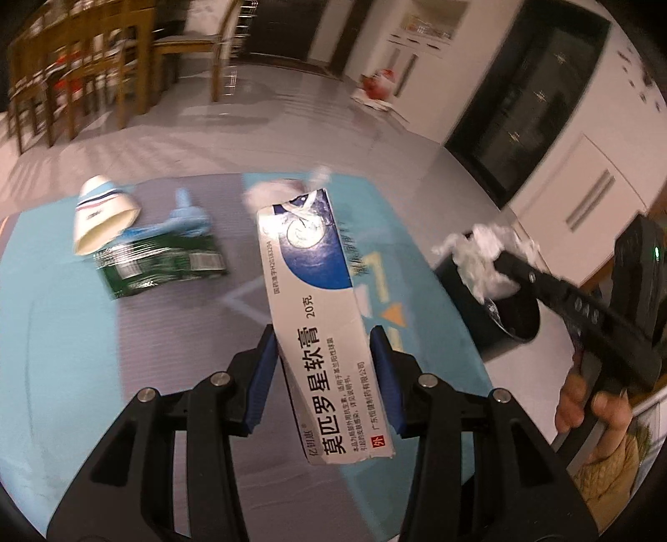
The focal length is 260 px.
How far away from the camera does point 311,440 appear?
96mm

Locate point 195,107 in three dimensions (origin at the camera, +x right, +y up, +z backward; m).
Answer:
(-0.777, 0.978, -1.189)

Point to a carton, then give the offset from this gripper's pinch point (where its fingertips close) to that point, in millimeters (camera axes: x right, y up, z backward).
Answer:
(317, 317), offset (-2, 13, 19)

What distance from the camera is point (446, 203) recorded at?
1.29 metres

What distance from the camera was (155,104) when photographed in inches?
44.22

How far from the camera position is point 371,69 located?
2.23 meters

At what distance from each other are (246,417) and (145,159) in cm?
113.7

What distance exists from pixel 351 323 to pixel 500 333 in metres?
0.30

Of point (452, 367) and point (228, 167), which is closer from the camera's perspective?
point (452, 367)

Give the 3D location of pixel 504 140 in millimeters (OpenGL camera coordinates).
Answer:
(1653, 1161, -1679)

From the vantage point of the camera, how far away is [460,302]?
319mm

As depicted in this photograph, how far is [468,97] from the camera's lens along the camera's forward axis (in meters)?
1.67

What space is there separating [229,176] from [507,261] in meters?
0.37

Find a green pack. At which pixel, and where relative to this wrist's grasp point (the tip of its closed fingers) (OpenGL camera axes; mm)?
[162,262], offset (-161, 41, -90)

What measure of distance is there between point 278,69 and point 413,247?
10.336 feet

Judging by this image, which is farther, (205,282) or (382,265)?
(382,265)

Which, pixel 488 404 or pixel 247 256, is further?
pixel 247 256

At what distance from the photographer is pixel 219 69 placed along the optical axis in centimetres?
113.3

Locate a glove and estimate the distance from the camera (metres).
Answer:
(183, 217), 0.249 metres

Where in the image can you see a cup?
[102, 215]

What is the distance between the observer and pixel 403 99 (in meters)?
1.94
